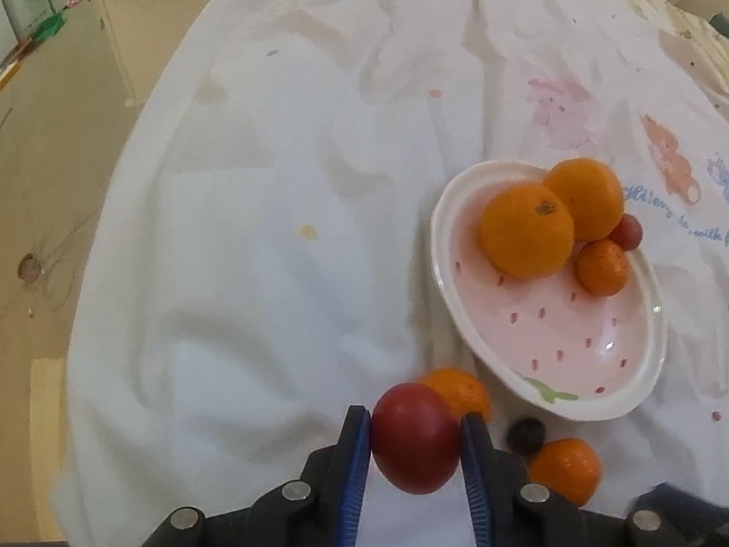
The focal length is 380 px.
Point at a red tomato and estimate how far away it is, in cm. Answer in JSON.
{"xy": [413, 426], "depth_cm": 11.2}
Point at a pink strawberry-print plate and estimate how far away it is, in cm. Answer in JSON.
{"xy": [583, 357], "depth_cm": 24.4}
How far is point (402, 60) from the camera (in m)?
0.273
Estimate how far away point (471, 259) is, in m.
0.238
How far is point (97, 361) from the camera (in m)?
0.165
